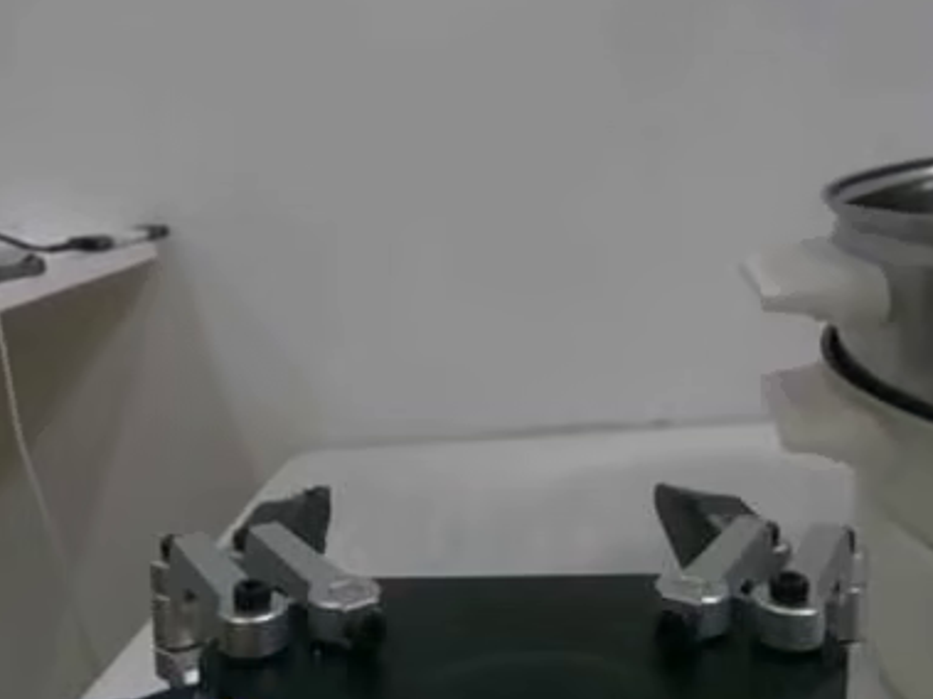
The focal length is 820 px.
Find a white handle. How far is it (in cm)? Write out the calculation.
Location: (808, 279)
Edges: (749, 281), (887, 281)
Apparent size = 887 − 749 = 138 px
Physical size ≈ 5.3 cm
Distance from the camera = focal length × physical size / apparent size = 820 × 5.3 / 138 = 31.5 cm
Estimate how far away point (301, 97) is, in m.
0.686
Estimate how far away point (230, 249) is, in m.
0.731
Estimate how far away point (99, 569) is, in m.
0.842
